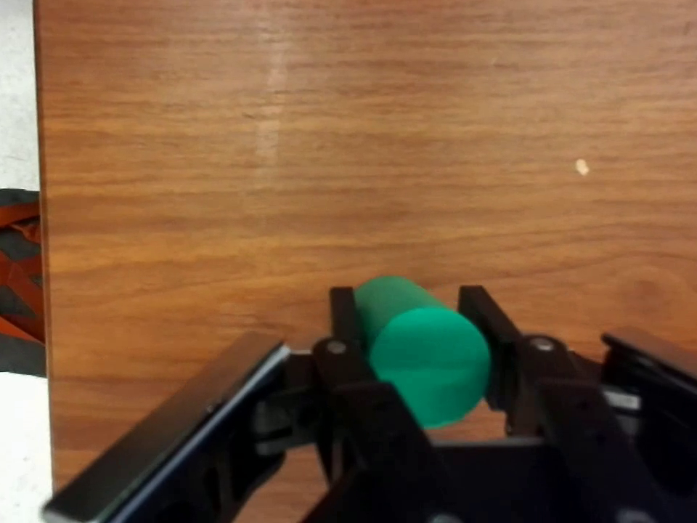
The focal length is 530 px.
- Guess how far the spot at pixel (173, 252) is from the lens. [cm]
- 19.6 cm
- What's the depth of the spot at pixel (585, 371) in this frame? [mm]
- 119 mm
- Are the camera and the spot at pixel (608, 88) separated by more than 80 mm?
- yes
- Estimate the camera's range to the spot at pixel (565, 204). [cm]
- 20.1 cm
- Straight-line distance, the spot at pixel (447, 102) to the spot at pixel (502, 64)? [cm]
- 2.4 cm
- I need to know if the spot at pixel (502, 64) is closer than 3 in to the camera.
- no
